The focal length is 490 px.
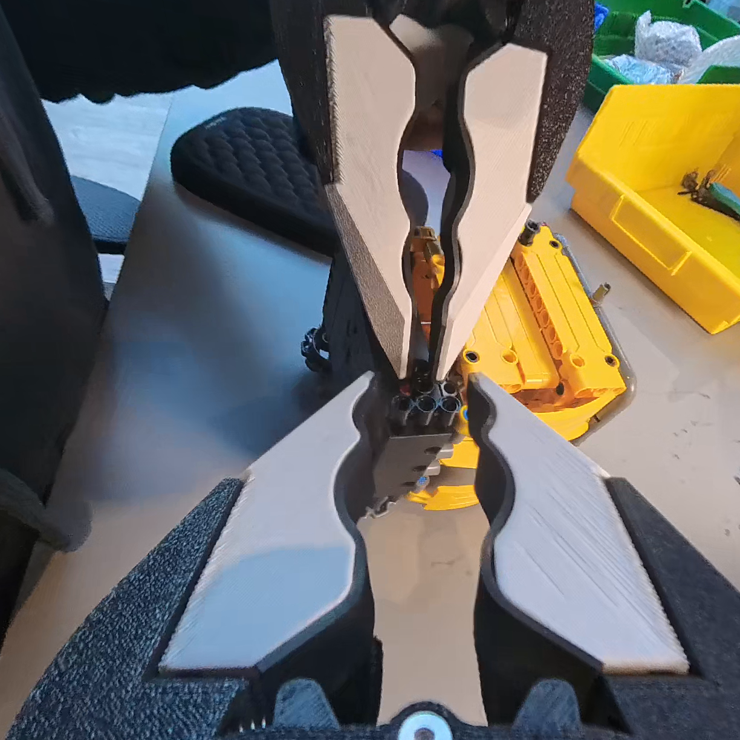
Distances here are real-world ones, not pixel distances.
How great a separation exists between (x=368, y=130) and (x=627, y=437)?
254mm

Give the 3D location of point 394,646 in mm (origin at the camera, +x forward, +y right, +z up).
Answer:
(200, 11, -121)

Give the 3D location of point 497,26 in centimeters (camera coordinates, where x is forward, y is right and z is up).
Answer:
(14.8, 3.8, 9.7)

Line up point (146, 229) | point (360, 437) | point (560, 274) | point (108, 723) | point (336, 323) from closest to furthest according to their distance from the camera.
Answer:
point (108, 723)
point (360, 437)
point (560, 274)
point (336, 323)
point (146, 229)

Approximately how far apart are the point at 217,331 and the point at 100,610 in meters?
0.24

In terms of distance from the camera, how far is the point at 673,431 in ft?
1.02

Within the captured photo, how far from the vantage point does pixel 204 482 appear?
0.788 feet

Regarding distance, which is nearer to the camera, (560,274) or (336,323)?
(560,274)

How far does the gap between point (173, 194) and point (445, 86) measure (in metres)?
0.26

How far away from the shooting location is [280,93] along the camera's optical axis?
1.667ft

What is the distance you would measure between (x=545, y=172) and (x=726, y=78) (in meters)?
0.63

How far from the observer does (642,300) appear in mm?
405

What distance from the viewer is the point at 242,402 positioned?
0.897ft

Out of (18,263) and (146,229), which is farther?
(146,229)

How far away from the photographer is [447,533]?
0.24m

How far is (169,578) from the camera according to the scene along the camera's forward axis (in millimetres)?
75

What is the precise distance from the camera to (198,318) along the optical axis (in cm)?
30.7
